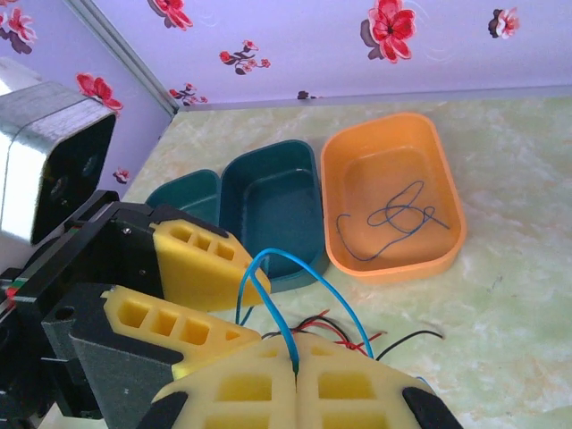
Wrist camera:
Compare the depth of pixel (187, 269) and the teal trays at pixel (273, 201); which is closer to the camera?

pixel (187, 269)

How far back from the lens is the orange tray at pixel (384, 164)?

~54.5 cm

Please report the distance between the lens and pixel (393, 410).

~5.7 cm

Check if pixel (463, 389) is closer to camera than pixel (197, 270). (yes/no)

no

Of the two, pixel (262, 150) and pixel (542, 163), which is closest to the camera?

pixel (542, 163)

